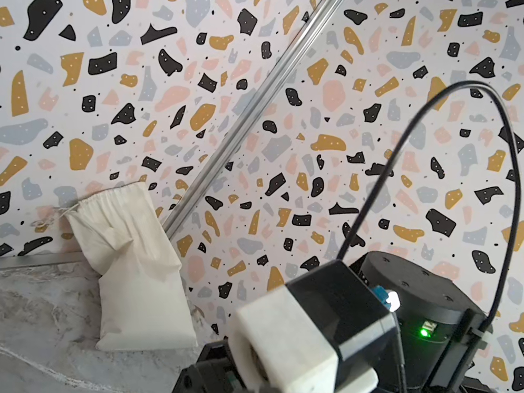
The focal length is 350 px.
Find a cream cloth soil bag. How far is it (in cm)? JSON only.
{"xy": [123, 240], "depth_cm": 64.8}
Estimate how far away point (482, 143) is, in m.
0.688
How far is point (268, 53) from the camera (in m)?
0.751
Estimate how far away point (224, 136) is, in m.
0.836
